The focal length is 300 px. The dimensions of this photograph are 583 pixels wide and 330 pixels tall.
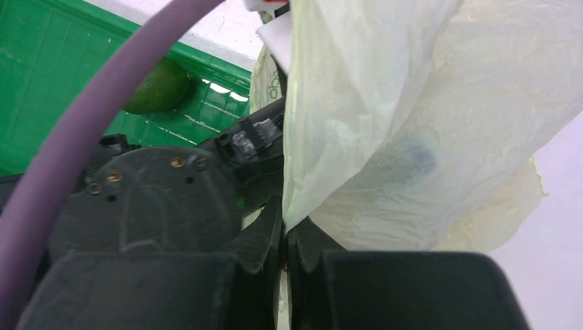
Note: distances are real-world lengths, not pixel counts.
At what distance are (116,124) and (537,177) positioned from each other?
0.51 meters

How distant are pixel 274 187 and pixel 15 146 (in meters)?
0.40

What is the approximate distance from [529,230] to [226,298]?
42.9 centimetres

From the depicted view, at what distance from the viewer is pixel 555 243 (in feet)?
1.13

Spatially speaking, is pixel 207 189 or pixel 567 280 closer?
pixel 207 189

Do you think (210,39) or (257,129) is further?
(210,39)

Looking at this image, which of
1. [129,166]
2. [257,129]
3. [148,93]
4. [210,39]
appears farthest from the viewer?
[210,39]

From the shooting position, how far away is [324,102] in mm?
114

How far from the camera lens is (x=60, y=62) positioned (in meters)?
0.37

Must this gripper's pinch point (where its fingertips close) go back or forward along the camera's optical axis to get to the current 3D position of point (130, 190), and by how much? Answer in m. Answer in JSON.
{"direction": "back", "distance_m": 0.046}

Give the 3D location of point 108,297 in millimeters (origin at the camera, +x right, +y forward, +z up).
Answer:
(-18, 30, -13)

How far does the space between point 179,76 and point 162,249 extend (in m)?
0.27

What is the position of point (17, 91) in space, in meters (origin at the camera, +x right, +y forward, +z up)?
(-0.349, 0.379, 0.094)

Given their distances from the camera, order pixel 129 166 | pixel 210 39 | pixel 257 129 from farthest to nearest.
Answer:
pixel 210 39
pixel 257 129
pixel 129 166

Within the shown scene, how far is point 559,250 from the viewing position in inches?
13.55

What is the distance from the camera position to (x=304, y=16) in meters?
0.11

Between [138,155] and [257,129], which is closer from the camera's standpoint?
[138,155]

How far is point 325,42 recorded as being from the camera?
109 millimetres

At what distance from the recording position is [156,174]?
4.14 inches

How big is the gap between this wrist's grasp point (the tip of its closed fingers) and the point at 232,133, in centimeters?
5.7

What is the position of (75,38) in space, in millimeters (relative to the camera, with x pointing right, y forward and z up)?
(-268, 369, 158)

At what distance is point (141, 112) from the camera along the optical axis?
32.6cm

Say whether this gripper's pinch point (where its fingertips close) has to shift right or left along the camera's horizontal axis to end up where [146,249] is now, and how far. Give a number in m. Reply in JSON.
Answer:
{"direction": "left", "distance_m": 0.047}

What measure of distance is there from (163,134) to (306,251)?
33.7 cm

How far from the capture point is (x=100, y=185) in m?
0.10

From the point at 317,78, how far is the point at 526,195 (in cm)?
34.9

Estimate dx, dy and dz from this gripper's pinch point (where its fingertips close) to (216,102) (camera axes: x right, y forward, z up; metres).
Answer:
(-0.084, 0.211, 0.093)
